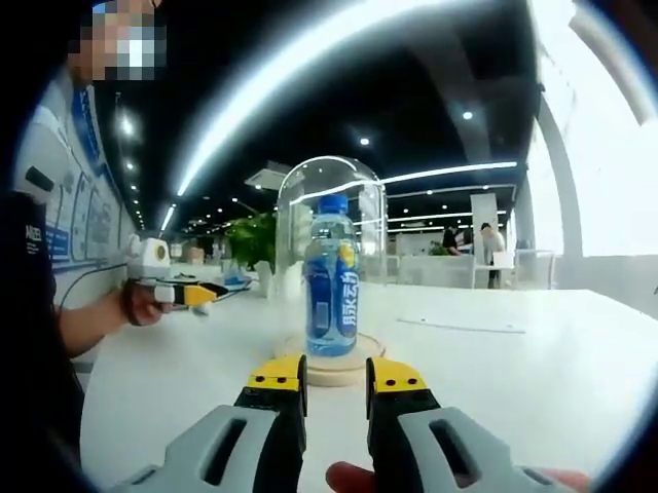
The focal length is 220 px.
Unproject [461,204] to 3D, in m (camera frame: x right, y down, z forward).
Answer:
(3.179, -1.240, 4.904)

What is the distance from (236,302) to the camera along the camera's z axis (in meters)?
0.610

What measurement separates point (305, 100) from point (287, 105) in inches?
10.25

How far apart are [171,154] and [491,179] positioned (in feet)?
20.854

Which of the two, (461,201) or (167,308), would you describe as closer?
(167,308)

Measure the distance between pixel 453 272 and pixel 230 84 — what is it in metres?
2.830

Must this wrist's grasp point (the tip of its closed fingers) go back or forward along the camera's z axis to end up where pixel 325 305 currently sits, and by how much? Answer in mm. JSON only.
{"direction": "forward", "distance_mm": 132}

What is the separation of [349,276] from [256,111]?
9.999 ft

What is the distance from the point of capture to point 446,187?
440.5cm

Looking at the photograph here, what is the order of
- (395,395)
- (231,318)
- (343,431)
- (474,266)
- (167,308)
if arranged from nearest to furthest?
(395,395) → (343,431) → (167,308) → (231,318) → (474,266)

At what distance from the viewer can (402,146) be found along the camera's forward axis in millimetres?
3163

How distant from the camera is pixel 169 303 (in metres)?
0.243

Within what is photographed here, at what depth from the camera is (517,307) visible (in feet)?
1.498

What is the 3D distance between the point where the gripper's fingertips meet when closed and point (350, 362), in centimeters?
14.0

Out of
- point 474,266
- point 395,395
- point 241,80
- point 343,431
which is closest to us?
point 395,395

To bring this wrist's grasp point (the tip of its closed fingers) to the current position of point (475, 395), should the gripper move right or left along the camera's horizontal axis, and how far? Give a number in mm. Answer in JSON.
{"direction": "right", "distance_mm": 125}

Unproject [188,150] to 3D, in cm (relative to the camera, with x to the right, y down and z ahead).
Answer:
(-253.5, -174.0, 275.3)

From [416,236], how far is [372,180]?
508.4 centimetres

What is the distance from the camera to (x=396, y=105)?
7.424 ft

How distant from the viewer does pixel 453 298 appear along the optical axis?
0.693 metres

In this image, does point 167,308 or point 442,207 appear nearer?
point 167,308

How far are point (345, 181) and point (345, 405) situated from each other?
0.255 meters

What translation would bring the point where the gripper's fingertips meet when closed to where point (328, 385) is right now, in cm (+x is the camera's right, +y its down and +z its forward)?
(-2.2, 8.9, 7.8)

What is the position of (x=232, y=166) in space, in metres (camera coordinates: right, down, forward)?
(-2.032, -1.663, 3.629)

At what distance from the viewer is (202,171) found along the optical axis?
3539mm

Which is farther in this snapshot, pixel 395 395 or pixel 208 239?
pixel 208 239

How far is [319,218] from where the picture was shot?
0.280 metres
